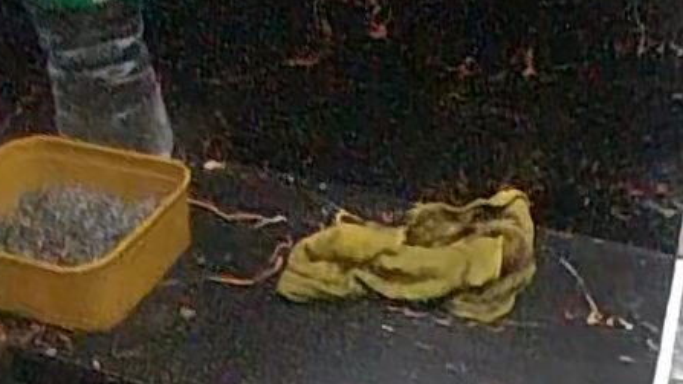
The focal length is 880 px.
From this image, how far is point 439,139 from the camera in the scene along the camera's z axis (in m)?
0.74

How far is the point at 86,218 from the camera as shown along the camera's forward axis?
728 mm

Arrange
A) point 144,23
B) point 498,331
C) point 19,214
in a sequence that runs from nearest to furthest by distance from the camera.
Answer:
point 498,331 → point 19,214 → point 144,23

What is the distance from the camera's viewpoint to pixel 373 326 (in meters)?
0.65

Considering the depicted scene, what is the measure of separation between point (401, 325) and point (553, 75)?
0.22m

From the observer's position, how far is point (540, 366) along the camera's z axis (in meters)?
0.61

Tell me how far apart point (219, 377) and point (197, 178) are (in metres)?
0.29

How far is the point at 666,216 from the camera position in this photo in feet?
2.32

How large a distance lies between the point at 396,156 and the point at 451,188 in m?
0.06

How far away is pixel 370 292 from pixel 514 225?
131 millimetres

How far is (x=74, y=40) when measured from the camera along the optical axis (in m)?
0.77

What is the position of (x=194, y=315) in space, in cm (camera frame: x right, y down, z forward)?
(-11.5, 9.7, 68.4)

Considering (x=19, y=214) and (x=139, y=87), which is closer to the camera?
(x=19, y=214)

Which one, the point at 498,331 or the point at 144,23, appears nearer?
the point at 498,331

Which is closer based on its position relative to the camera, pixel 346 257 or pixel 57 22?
pixel 346 257

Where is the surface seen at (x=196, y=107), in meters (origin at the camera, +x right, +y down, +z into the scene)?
(-0.139, -0.080, 0.838)

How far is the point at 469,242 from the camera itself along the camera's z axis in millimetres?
668

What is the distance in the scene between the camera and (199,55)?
0.82m

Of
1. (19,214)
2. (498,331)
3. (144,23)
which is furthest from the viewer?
(144,23)

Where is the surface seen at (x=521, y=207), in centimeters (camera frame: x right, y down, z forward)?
(14.6, 1.2, 71.6)

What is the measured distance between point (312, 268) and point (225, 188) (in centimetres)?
21.8

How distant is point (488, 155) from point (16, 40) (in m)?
0.41

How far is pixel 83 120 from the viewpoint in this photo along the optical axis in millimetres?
806
